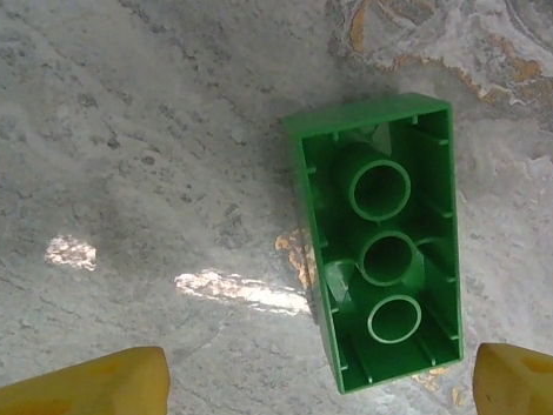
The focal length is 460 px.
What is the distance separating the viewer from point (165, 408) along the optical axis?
3.72 inches

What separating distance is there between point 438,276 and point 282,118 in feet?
0.174

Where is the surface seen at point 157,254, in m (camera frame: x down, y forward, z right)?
(0.011, 0.115, -0.029)

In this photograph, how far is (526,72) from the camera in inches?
4.34

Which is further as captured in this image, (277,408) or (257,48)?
(277,408)

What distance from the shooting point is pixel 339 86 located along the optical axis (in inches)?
4.19

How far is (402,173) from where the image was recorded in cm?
9.3

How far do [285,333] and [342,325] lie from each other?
18 mm

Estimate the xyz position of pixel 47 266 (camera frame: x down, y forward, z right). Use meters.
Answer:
(0.014, 0.113, -0.054)

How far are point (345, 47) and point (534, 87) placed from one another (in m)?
0.051

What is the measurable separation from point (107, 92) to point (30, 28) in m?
0.018

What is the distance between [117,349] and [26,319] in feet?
0.074

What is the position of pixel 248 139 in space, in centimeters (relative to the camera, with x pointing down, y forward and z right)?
(-1.6, 10.8, -0.6)

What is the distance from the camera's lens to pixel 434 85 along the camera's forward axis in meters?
0.109

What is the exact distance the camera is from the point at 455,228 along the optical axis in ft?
0.315

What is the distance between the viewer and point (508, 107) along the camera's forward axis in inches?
4.45

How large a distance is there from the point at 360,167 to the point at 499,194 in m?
0.054

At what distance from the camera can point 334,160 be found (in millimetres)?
106

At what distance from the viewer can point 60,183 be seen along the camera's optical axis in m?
0.107

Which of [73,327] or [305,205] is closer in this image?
[305,205]

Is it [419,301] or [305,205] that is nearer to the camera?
[305,205]
